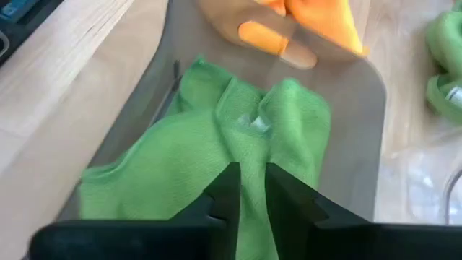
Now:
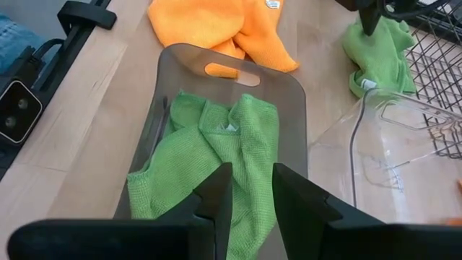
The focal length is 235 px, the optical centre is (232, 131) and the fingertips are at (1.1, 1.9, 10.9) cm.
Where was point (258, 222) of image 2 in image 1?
out of view
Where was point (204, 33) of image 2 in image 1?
out of view
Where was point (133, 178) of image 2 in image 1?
[93, 178]
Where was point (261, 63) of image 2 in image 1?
[323, 35]
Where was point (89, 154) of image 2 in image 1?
[61, 121]
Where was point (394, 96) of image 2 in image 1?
out of view
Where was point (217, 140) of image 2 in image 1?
[235, 138]
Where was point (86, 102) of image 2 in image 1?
[73, 51]
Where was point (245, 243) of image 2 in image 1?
out of view
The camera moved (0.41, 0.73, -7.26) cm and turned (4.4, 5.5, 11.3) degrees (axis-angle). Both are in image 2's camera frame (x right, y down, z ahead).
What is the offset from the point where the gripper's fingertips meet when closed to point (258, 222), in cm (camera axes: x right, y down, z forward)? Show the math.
Match in image 1: out of view, so can't triangulate
Depth ≈ 17.9 cm
Right of the camera = (x - centre x) * depth / focal length = (258 - 232) * 17.9 / 235 = 2.0 cm
Down from the camera = (y - centre y) * depth / focal length = (222 - 131) * 17.9 / 235 = 6.9 cm
Offset = (right, down, depth) - fingertips = (2.0, 6.9, 17.9) - (1.1, 1.9, 10.9) = (0.9, 5.0, 7.0) cm
Would the fingertips close on that exact spot? no
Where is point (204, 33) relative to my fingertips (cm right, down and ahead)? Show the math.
Match in image 1: out of view, so can't triangulate
Depth ≈ 29.2 cm
Right of the camera = (x - centre x) * depth / focal length = (204 - 232) * 29.2 / 235 = -3.5 cm
Down from the camera = (y - centre y) * depth / focal length = (33 - 131) * 29.2 / 235 = -12.2 cm
Offset = (right, down, depth) - fingertips = (-3.5, -12.2, 29.2) - (1.1, 1.9, 10.9) = (-4.6, -14.1, 18.3) cm
Would the fingertips close on that exact spot? no
